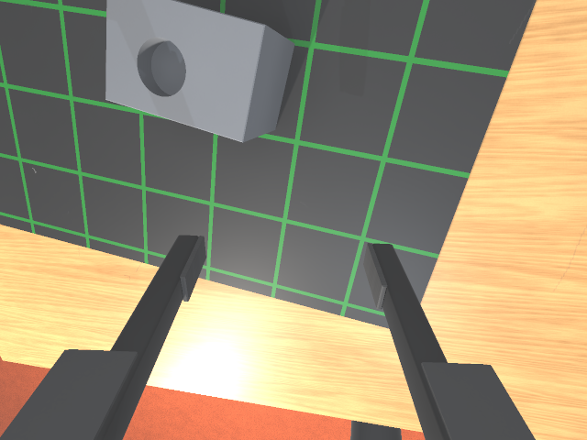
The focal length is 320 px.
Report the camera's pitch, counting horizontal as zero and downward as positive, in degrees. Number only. 65
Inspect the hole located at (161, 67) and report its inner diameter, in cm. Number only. 2.7
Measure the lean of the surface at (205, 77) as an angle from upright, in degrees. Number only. 90
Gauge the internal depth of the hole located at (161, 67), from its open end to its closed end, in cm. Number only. 1.2
